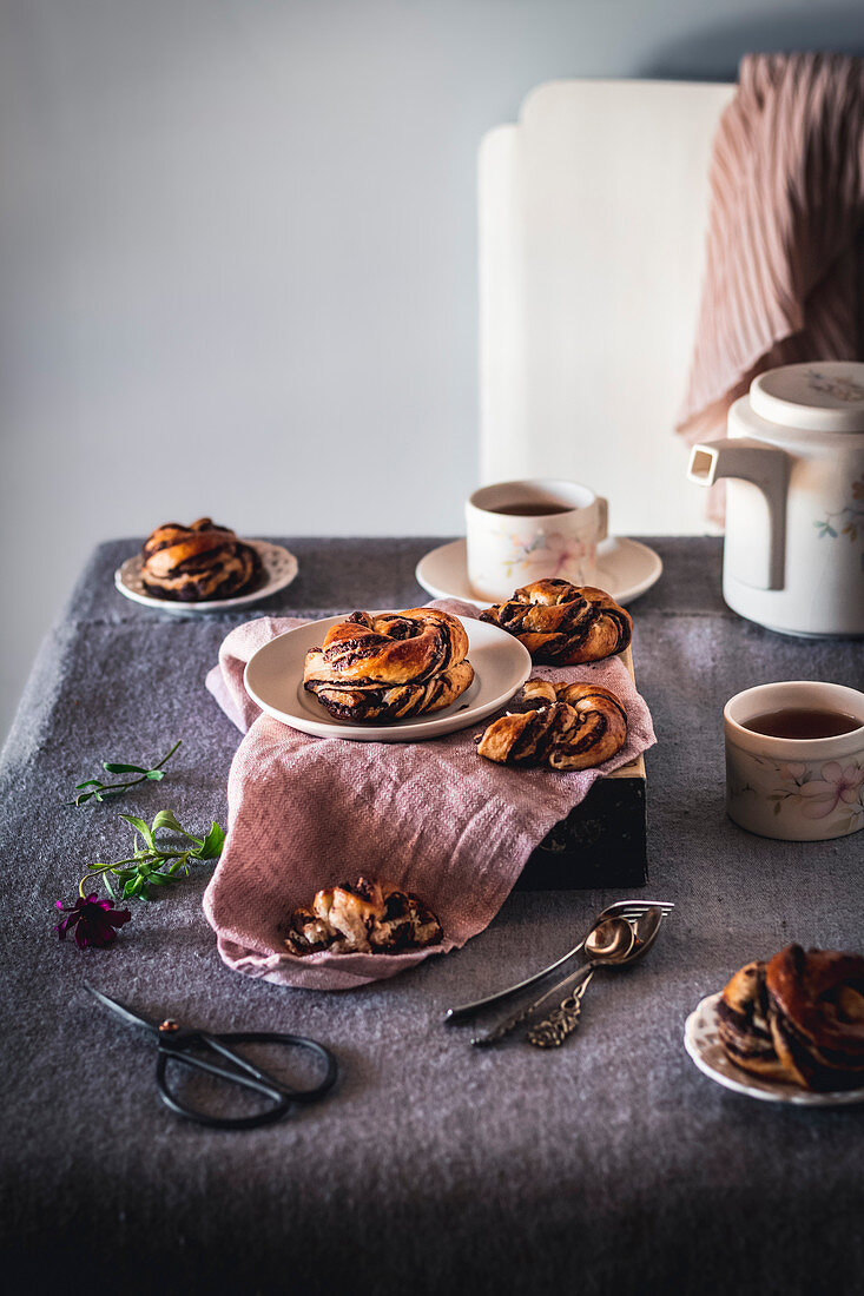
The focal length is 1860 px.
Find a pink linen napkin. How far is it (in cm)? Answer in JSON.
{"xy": [375, 820], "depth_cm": 97.8}
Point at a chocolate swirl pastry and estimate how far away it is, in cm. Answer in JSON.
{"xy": [389, 665], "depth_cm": 100.4}
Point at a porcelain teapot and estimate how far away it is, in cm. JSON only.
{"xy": [795, 500], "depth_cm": 120.6}
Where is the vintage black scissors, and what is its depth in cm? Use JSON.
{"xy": [235, 1072], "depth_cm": 86.4}
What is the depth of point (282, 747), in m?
0.996
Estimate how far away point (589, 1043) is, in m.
0.871
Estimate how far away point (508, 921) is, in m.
0.960
